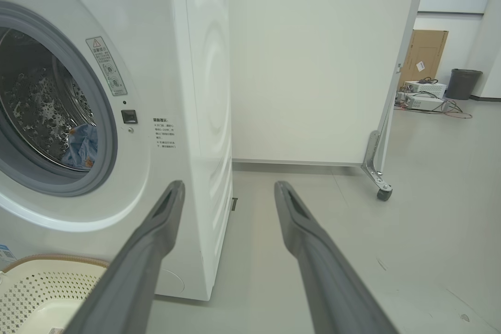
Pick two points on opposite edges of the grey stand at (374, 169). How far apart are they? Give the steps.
Actual span ~ 25.8 cm
Opposite edges: (368, 141), (381, 200)
Span in the image = sqrt((381 - 368)**2 + (200 - 141)**2) = 60 px
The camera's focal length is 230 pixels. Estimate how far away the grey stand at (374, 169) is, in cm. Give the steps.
Distance = focal length * actual span / span in the image = 230 * 25.8 / 60 = 98.9 cm
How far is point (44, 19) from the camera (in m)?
0.310
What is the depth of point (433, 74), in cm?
254.5
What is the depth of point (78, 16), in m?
0.298
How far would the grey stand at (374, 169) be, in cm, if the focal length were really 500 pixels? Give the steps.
Distance = focal length * actual span / span in the image = 500 * 25.8 / 60 = 215.0 cm
